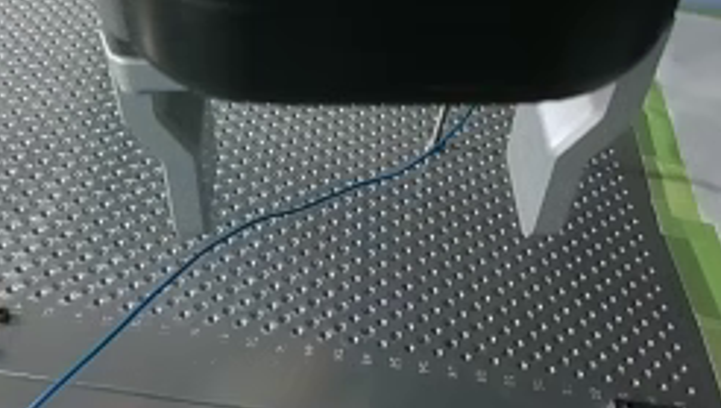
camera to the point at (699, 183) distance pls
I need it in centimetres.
85.5cm.

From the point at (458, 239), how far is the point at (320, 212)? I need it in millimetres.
114mm.

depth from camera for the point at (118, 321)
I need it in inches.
23.5in.

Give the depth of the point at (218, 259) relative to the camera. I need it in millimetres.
659mm.

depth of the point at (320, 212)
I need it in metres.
0.721m.

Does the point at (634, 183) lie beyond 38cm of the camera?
Yes.

